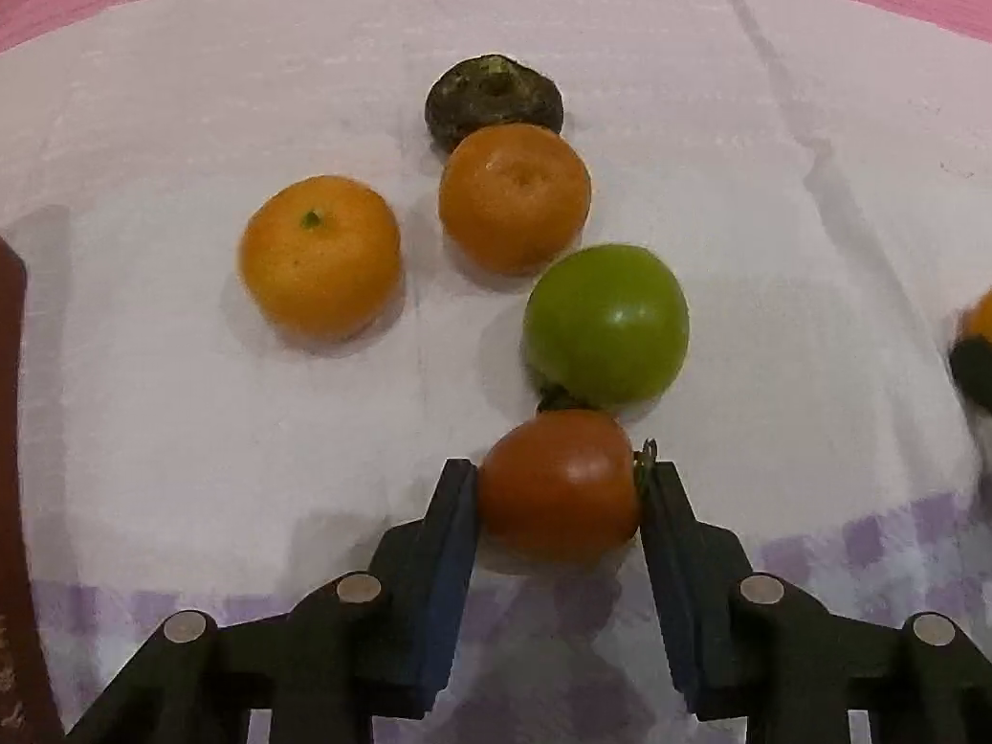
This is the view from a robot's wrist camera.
The red-orange tomato is approximately 1.2 inches in width.
The green fruit lies at roughly 4.7 inches from the camera.
The camera sees the red-orange tomato at a depth of 4.2 inches.
